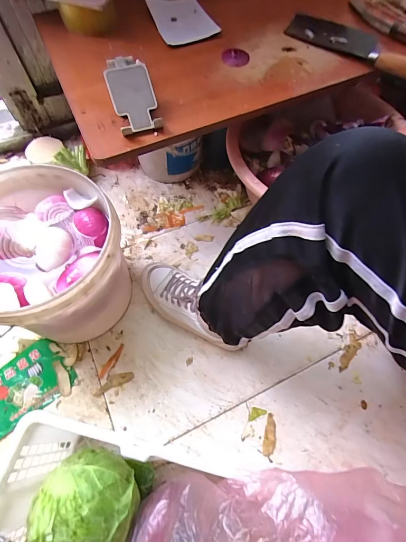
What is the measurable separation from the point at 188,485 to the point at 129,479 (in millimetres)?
91

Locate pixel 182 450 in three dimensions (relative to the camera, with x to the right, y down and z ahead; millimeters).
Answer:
(-33, 307, 534)

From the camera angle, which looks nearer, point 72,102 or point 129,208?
point 72,102

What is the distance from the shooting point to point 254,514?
32.8 centimetres

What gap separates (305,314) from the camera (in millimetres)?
273

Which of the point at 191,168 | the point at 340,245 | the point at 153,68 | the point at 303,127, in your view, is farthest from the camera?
the point at 191,168

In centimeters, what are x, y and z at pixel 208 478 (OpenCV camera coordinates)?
(0.8, 25.5, 38.3)

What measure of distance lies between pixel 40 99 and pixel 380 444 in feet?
3.44

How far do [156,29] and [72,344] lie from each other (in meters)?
0.63

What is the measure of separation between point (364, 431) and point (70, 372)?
1.800ft

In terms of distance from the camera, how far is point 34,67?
28.32 inches

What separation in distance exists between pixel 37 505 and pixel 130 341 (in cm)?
27.0

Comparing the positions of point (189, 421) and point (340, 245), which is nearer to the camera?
point (340, 245)

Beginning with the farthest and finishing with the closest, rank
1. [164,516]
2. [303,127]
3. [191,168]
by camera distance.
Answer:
1. [191,168]
2. [303,127]
3. [164,516]

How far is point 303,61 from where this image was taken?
1.840 feet

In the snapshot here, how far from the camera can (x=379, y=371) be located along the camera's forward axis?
590mm

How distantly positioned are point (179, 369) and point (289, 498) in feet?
0.98

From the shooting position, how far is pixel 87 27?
574 mm

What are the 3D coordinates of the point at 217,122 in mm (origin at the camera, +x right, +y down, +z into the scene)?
(26, -249, 504)

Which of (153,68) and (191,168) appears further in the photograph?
(191,168)

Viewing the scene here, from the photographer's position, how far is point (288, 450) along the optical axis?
0.53m

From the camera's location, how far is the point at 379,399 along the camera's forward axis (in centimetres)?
56.7

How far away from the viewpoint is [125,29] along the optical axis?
56.8 centimetres
